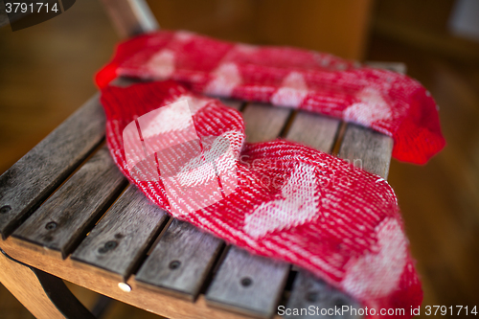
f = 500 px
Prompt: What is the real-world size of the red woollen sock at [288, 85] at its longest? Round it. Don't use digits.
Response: thirty-five centimetres

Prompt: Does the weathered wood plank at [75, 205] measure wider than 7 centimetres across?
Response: no

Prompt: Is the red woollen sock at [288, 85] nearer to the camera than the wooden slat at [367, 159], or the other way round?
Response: the wooden slat

